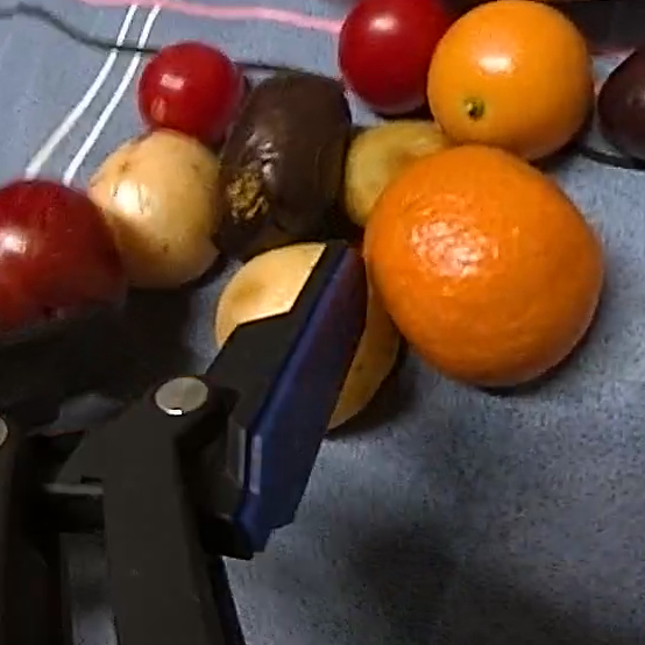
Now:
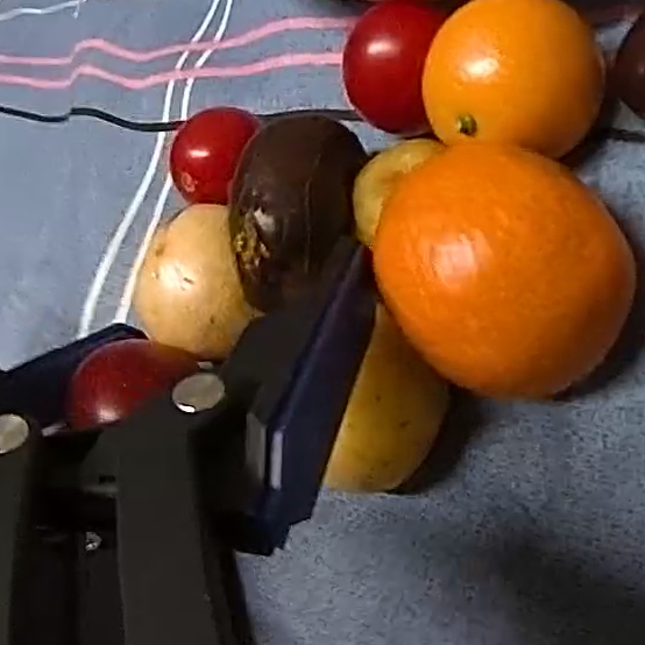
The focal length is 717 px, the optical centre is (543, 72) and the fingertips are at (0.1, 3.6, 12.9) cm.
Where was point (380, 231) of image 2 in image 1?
[379, 208]
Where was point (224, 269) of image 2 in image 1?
[187, 201]
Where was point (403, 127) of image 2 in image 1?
[389, 103]
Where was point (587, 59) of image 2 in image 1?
[585, 81]
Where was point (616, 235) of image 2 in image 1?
[592, 246]
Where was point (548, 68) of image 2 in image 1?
[553, 80]
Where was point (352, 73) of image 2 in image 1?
[349, 42]
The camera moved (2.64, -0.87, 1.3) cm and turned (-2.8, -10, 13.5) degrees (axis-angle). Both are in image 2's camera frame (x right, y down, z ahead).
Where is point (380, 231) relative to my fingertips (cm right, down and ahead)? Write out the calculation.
Same point in image 1: (379, 208)
Lens distortion: small
With the camera's turn undone = (379, 208) rotated by (2.8, 10, -13.5) degrees = (538, 189)
Shift in x = 538 − 380 = 158 px
Pixels from centre = 538 − 543 = -5 px
Depth = (focal length × move right − pixels from centre × move ahead) / shift = (717 × 2.64 − (-5) × 1.3) / 158 = (1892.88 − (-6.5)) / 158 = 1899.38 / 158 = 12.0 cm
Right of the camera = (x − centre x) × depth / focal length = (380 − 543) × 12.0 / 717 = -2.7 cm
Down from the camera = (y − centre y) × depth / focal length = (231 − 72) × 12.0 / 717 = 2.7 cm
From the fingertips = (right, down, depth) − fingertips = (-2.7, 2.7, 12.0) − (0.1, 3.6, 12.9) = (-2.8, -0.9, -0.9) cm
Would closing now pinch that exact spot? maybe
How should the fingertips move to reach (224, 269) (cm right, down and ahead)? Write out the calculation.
Same point in image 1: (187, 201)
Lens distortion: large, but it has little effect on this depth
With the camera's turn undone = (187, 201) rotated by (2.8, 10, -13.5) degrees = (366, 218)
Shift in x = 366 − 224 = 142 px
Pixels from centre = 366 − 543 = -177 px
Depth = (focal length × move right − pixels from centre × move ahead) / shift = (717 × 2.64 − (-177) × 1.3) / 142 = (1892.88 − (-230.1)) / 142 = 2122.98 / 142 = 15.0 cm
Right of the camera ≈ -7.4 cm
Down from the camera ≈ 4.5 cm
From the fingertips = (right, down, depth) − fingertips = (-7.4, 4.5, 15.0) − (0.1, 3.6, 12.9) = (-7.5, 0.9, 2.1) cm
Would closing now pinch that exact spot? no
